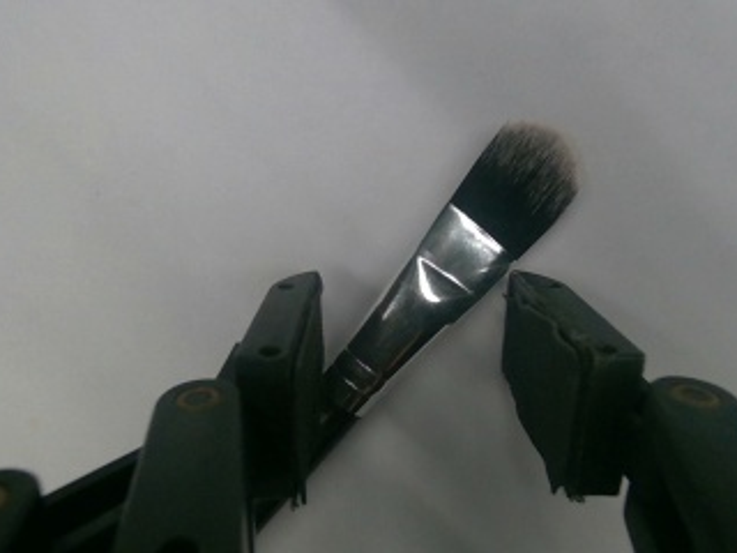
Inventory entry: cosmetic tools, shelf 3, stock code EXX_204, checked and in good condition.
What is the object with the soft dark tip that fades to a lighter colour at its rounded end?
A makeup brush
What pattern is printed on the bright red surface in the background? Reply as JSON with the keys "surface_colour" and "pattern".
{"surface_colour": "pale grey or white, not bright red", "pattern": "none, it looks plain"}
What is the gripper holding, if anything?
The gripper isn't holding anything, as its jaws are open with a brush lying between them.
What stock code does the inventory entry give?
The stock code in the entry is EXX_204.
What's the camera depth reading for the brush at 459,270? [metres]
roughly 0.104 meters
